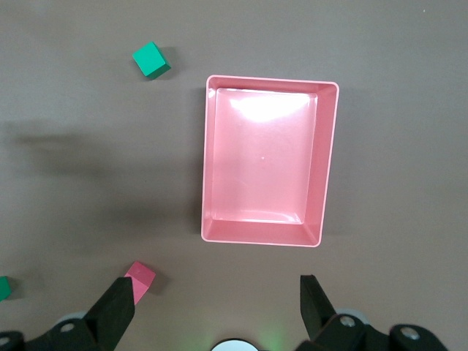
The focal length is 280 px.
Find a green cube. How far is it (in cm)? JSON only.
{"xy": [148, 58], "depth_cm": 55.1}
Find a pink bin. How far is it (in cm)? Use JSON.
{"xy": [270, 127], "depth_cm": 62.1}
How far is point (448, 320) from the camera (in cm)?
71.6
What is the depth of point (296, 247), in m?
0.68
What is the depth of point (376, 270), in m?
0.69
